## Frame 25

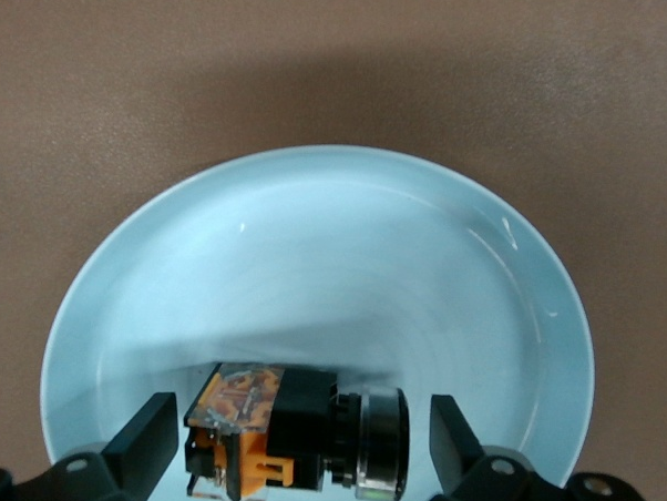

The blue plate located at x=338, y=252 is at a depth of 0.144 meters.
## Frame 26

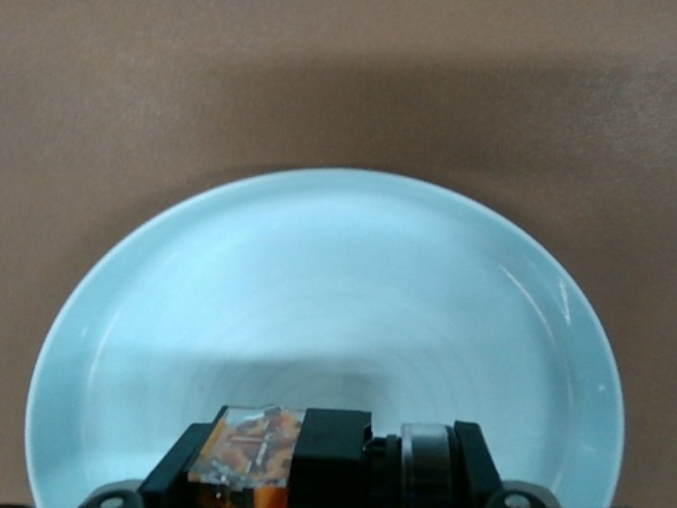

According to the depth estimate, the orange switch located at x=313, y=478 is 0.125 meters from the camera.
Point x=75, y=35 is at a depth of 0.155 meters.
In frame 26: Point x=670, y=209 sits 0.166 meters from the camera.
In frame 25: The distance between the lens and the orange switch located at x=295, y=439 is 0.125 meters.
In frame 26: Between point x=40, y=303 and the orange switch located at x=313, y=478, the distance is 0.108 meters.
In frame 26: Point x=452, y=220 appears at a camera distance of 0.155 meters.
